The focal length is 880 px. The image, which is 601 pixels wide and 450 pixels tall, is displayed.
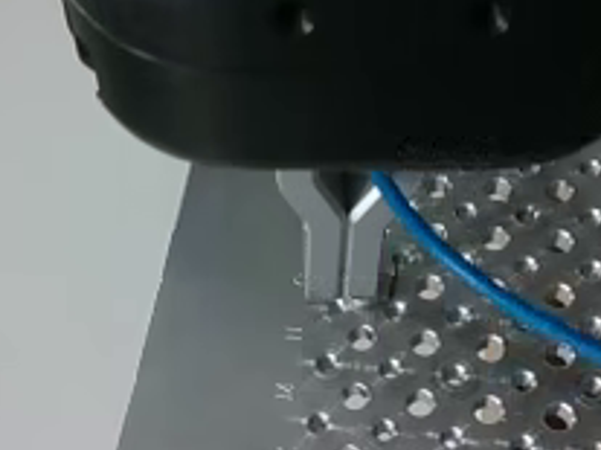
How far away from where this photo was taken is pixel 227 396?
279 mm

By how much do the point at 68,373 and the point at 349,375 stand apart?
9.5 centimetres

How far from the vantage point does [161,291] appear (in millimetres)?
302

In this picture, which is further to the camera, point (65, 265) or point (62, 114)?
point (62, 114)

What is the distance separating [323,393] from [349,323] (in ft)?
0.08

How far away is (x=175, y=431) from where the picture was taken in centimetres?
27.5

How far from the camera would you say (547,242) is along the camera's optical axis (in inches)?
11.54

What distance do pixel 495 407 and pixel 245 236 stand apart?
10.2cm

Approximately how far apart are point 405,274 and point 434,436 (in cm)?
5.6

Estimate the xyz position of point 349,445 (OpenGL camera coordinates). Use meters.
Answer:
(0.015, -0.067, -0.266)

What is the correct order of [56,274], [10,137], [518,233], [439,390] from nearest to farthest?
[439,390] → [518,233] → [56,274] → [10,137]

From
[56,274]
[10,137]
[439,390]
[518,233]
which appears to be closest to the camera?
[439,390]

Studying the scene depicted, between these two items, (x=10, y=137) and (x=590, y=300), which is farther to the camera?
(x=10, y=137)

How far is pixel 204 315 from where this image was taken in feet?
0.97

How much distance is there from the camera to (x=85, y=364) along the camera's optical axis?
29.5cm

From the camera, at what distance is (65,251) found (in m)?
0.32

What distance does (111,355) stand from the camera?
296 millimetres

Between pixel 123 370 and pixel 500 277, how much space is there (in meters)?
0.13

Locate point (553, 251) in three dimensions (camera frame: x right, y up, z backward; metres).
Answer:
(0.083, -0.009, -0.293)

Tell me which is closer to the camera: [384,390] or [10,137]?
[384,390]

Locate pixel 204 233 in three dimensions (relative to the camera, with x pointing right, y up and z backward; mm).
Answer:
(-34, -3, -312)

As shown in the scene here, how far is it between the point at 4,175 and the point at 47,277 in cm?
5.4

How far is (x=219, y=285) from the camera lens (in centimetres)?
30.1
